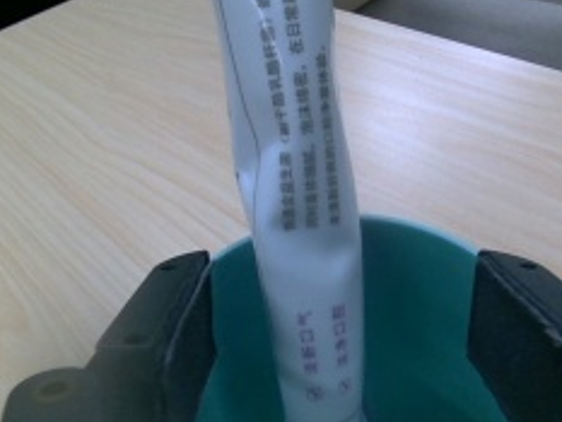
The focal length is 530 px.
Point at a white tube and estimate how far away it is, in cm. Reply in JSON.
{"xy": [273, 1], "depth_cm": 8.4}
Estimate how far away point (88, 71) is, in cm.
42.4
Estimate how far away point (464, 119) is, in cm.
32.0
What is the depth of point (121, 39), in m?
0.459
